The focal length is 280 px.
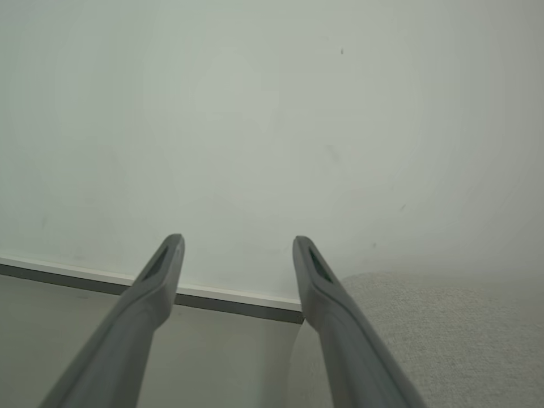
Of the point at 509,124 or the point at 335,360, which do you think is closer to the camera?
the point at 335,360

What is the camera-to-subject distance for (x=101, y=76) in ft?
1.60

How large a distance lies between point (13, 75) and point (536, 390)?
850 mm

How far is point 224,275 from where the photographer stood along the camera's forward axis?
0.65 m

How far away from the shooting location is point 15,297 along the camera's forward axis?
61.3 cm

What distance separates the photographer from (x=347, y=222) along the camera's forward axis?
1.917ft

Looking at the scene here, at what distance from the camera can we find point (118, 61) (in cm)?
48.0

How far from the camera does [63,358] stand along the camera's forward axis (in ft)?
1.61

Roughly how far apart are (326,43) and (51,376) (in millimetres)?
770

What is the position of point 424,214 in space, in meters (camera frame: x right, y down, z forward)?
(0.298, 0.021, 0.572)

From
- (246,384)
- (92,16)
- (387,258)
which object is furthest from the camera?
(387,258)

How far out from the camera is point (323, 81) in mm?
488

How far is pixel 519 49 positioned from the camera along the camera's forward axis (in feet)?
1.51

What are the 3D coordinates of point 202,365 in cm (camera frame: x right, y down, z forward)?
(-14.7, 34.0, 54.5)

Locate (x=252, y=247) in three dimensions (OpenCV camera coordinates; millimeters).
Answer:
(-45, 97, 616)

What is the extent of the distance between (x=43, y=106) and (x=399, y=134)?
26.63 inches

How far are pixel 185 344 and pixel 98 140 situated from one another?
47.6cm

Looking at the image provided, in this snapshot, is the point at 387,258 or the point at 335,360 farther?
the point at 387,258

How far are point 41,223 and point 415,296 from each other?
2.570ft

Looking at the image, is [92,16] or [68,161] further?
[68,161]

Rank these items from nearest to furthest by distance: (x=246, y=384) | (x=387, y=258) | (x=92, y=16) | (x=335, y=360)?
(x=335, y=360), (x=92, y=16), (x=246, y=384), (x=387, y=258)

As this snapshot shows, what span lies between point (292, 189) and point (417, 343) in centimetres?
35.8

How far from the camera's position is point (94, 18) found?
0.46 meters
